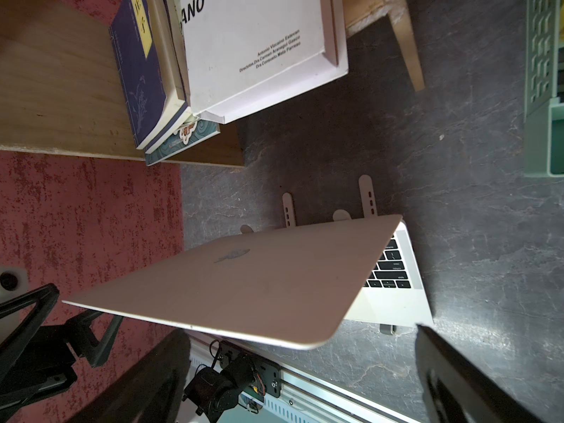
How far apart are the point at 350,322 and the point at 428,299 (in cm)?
14.6

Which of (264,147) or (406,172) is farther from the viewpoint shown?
(264,147)

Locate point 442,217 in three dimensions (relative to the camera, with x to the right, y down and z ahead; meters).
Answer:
(0.243, 0.009, 0.341)

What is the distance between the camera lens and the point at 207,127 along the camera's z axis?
0.302 m

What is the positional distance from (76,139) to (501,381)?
0.660 meters

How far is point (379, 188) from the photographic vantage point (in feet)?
1.288

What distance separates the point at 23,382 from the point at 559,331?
23.24 inches

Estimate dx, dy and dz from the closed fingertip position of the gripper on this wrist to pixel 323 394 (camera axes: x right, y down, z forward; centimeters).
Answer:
(7.9, 30.0, 39.0)

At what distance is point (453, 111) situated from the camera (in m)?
0.322

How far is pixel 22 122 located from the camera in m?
0.298

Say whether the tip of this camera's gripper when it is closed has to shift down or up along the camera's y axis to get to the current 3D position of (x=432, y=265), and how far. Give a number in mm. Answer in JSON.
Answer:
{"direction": "down", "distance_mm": 28}

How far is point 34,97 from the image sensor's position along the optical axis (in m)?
0.309

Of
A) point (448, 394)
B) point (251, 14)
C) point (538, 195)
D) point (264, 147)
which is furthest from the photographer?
point (264, 147)

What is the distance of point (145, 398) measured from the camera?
7.4 cm

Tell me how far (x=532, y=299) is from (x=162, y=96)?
20.82 inches

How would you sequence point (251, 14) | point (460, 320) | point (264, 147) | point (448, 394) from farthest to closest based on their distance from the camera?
point (264, 147) → point (460, 320) → point (251, 14) → point (448, 394)

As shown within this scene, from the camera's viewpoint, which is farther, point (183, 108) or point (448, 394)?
point (183, 108)

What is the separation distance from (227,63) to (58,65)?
0.897 ft

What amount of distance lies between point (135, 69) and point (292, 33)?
0.914 ft

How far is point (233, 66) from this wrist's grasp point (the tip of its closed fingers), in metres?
0.215

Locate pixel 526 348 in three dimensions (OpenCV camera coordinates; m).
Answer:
(0.328, 0.171, 0.295)

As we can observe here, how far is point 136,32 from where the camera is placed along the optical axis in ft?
1.076

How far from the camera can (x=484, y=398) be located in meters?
0.058

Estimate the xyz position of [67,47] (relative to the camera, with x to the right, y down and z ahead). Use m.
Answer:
(-0.291, -0.209, 0.342)

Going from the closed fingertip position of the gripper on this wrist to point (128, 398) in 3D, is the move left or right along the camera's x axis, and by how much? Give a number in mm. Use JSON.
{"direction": "left", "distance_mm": 49}

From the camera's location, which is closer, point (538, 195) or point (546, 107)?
point (546, 107)

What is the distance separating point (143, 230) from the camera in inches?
28.38
